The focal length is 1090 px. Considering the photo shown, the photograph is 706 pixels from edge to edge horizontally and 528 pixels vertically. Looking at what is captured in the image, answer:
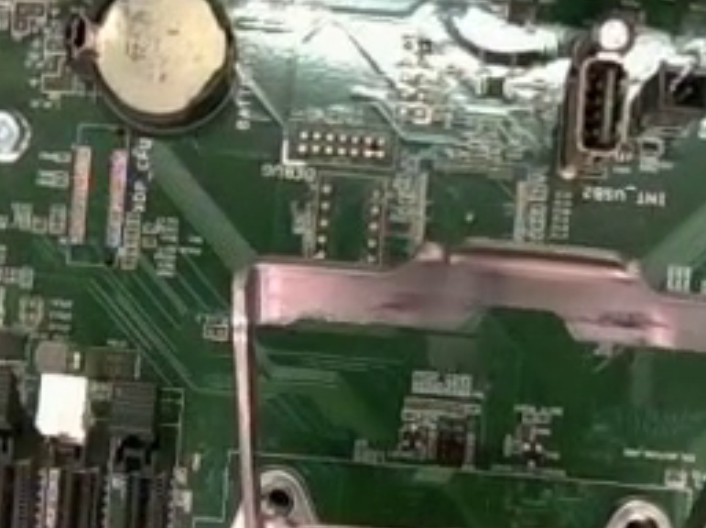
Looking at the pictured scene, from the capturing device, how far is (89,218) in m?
0.17

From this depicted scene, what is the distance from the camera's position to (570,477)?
164 mm

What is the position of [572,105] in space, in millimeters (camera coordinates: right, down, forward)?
(32, -23, 164)

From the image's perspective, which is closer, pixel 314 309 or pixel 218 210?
pixel 314 309

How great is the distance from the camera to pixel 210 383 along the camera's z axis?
167 millimetres

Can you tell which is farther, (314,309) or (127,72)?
(127,72)

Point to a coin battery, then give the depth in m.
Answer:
(166, 45), 0.167 m

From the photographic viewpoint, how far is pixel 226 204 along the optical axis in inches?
6.69

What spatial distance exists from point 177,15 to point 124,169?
0.02m

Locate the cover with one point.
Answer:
(523, 295)

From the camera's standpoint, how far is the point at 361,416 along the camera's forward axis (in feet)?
0.54

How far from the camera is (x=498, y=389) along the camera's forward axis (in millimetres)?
166

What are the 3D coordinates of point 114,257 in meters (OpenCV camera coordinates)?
(-0.037, -0.001, 0.169)

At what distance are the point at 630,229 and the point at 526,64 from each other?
0.03 m

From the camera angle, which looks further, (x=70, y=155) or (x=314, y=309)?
(x=70, y=155)

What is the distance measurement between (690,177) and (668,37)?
0.072 feet

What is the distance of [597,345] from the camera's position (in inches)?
6.38

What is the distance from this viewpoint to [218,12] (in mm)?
168

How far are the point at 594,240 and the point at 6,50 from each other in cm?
9.5
